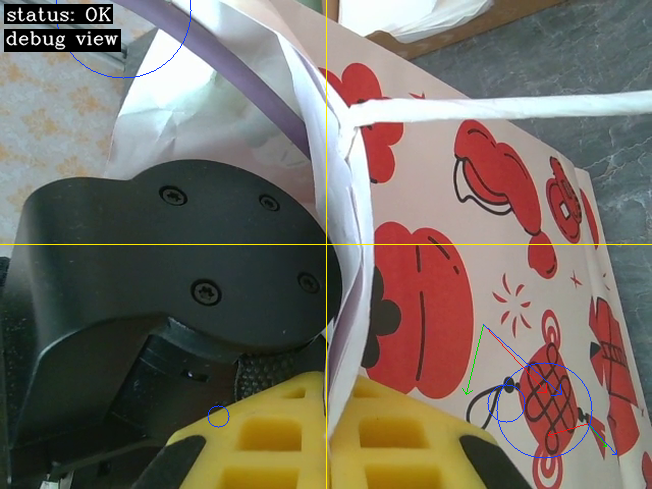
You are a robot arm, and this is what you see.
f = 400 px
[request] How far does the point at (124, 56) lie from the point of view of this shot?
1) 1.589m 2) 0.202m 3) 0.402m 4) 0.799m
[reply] 4
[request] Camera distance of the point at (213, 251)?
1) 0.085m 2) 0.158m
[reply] 1
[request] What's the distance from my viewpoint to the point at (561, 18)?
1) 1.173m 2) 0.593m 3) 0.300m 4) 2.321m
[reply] 3
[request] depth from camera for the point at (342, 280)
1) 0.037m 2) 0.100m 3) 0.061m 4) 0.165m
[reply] 2
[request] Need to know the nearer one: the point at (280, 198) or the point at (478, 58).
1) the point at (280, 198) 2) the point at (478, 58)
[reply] 1
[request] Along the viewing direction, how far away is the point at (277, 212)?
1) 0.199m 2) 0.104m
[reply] 2
